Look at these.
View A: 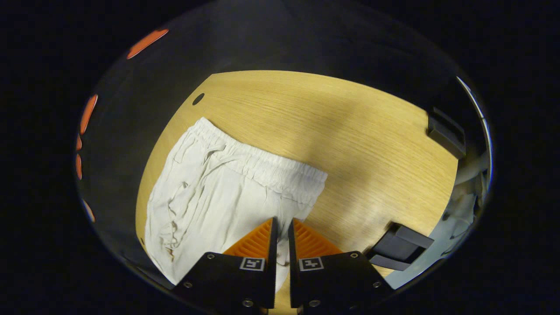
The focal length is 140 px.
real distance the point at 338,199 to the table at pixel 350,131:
97 mm
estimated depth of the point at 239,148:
198 mm
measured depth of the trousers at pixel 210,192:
185 mm
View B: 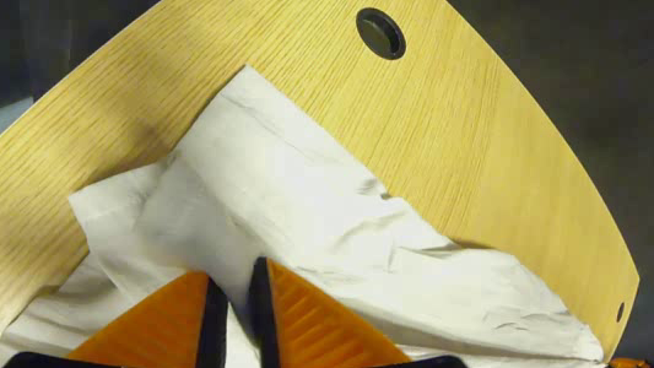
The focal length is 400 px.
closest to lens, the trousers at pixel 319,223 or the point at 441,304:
the trousers at pixel 319,223
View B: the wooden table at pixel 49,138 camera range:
177 mm
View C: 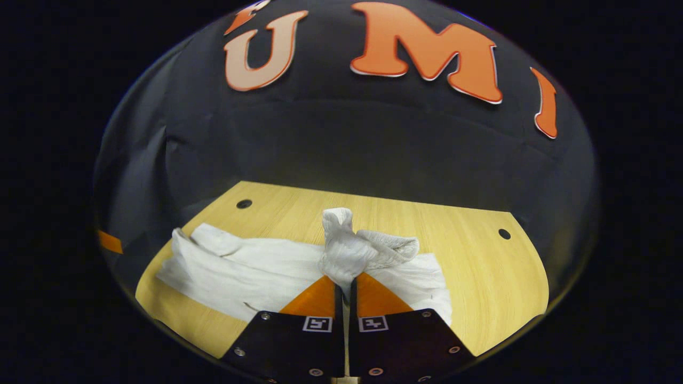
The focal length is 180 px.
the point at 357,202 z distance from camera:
452 mm
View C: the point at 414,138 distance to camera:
350 mm
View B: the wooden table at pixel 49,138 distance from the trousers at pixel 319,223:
180 mm
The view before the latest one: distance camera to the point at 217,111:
238 mm
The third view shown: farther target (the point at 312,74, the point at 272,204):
the point at 272,204
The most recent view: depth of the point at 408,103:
303 mm
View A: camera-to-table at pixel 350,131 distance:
161 mm
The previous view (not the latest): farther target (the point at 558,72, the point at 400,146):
the point at 558,72
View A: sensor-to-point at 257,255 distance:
75 mm
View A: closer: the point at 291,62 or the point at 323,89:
the point at 323,89
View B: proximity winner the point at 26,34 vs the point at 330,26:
the point at 330,26
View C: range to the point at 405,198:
451 mm
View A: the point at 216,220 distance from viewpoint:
168 mm
